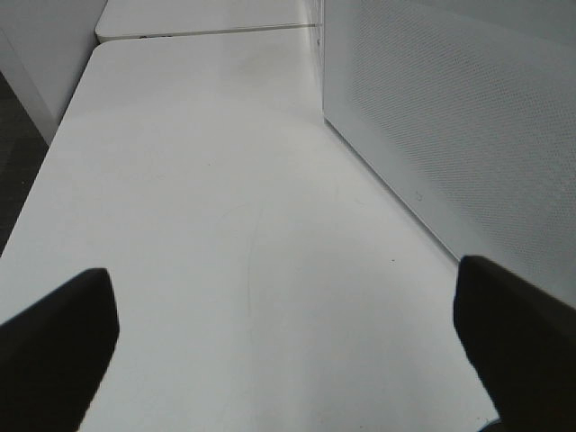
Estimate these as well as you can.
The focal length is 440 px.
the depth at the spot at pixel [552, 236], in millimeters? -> 283 mm
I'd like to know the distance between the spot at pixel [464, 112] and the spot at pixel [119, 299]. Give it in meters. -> 0.320 m
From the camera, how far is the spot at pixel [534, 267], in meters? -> 0.308 m
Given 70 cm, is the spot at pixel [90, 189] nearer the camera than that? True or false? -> True
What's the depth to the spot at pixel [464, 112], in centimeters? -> 31.2 cm
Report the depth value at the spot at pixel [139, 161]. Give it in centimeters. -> 50.7 cm
